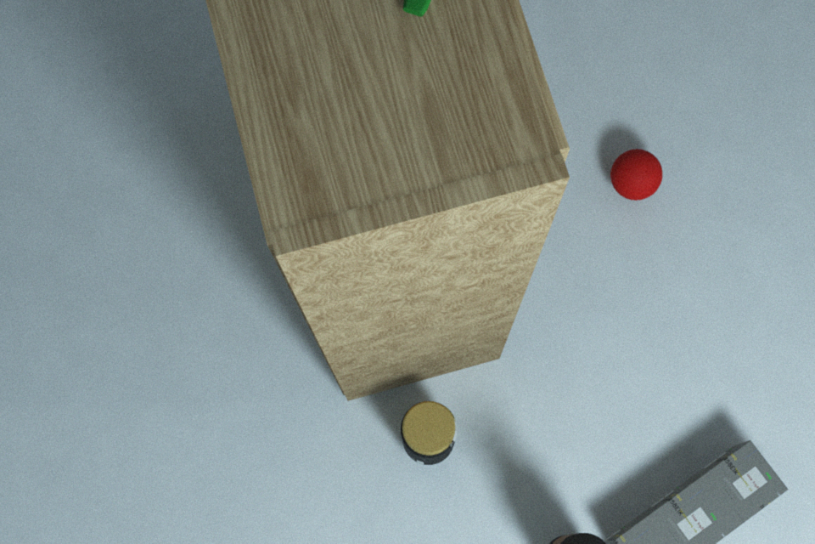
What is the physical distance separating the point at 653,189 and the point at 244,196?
1.764 ft

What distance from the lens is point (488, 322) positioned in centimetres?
107.8

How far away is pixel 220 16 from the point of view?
72.1 centimetres

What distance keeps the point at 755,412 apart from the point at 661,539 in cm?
22.1

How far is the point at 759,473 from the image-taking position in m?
1.214

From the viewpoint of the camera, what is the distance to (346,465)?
1291 millimetres

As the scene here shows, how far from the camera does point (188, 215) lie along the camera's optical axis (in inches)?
54.37

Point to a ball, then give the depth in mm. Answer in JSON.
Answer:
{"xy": [636, 174], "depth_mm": 1318}

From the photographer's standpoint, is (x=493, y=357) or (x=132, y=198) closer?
(x=493, y=357)

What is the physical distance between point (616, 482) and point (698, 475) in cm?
9.9

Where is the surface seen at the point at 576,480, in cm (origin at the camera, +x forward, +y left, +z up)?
(128.2, -20.9, -25.8)

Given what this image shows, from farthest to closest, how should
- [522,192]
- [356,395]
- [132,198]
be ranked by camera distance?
[132,198], [356,395], [522,192]

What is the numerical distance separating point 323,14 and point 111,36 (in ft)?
2.716

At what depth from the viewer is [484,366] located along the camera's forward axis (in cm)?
132.1

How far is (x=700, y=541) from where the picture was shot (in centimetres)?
119.4

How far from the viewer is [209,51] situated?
1.444 metres

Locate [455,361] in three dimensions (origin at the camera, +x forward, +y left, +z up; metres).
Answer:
(1.252, -0.058, -0.108)

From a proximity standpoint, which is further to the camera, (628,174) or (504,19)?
(628,174)
